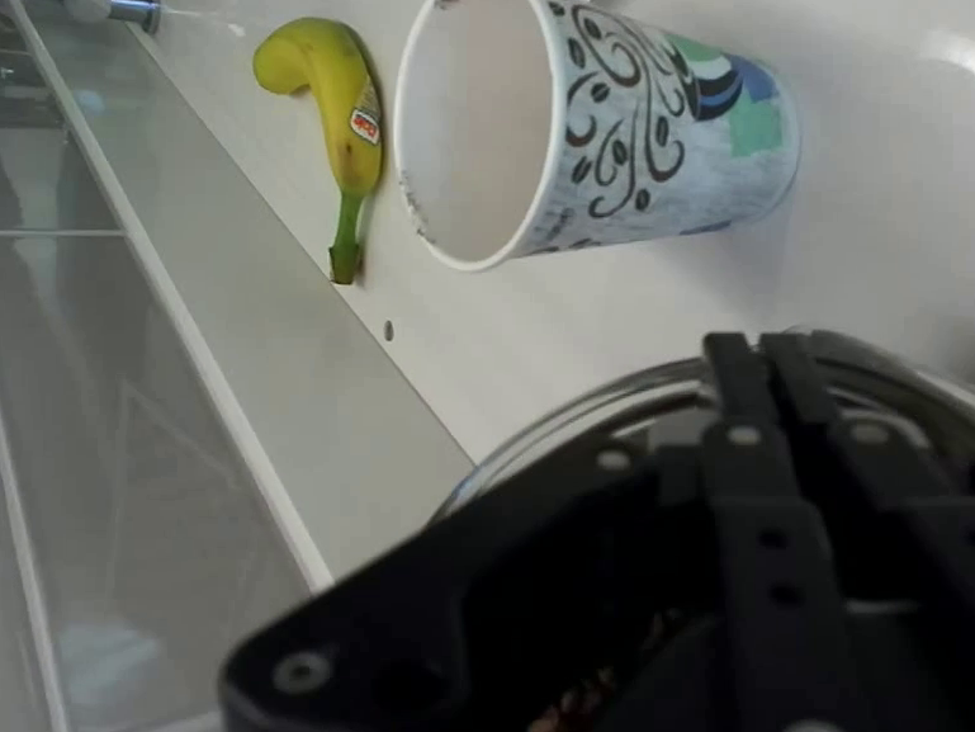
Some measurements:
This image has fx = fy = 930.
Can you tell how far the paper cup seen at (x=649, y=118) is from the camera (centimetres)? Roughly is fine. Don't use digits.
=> twenty-five centimetres
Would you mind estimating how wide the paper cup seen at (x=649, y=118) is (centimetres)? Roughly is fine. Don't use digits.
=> seven centimetres
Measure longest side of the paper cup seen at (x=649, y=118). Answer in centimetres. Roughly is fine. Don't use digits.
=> twelve centimetres
